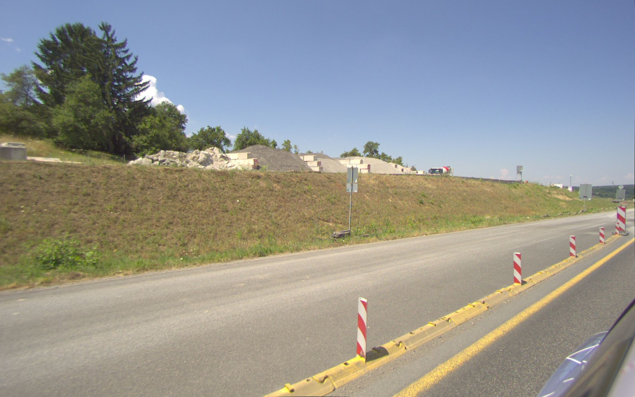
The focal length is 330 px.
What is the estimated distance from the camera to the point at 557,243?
10655 mm

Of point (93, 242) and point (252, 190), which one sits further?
point (252, 190)

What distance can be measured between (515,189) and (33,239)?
4403 centimetres

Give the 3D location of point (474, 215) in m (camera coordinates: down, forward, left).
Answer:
(1.45, 23.71, -11.64)

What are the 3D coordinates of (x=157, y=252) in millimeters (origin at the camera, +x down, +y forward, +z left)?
(1501, 8864, 4195)

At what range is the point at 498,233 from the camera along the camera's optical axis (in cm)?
1362

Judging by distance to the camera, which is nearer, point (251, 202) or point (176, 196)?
point (176, 196)

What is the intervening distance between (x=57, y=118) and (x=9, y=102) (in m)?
4.93

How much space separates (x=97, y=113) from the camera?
4584cm

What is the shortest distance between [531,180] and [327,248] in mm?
51709

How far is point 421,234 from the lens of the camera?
1397 cm

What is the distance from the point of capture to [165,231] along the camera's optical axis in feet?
34.1

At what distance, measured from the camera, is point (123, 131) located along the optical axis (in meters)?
54.8

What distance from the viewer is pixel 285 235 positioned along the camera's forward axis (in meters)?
12.6

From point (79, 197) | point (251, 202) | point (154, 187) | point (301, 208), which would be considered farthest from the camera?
point (301, 208)

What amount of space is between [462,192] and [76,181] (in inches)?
1059

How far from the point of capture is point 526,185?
4415cm

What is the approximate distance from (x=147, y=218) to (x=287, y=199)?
6.25m

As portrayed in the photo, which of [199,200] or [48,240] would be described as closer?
[48,240]

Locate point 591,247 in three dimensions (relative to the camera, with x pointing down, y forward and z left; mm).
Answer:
(1412, 9168, -7776)

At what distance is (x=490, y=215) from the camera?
2230 centimetres

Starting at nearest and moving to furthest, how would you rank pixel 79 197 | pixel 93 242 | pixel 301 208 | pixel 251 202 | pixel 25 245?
pixel 25 245
pixel 93 242
pixel 79 197
pixel 251 202
pixel 301 208

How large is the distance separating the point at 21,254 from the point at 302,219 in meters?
9.11
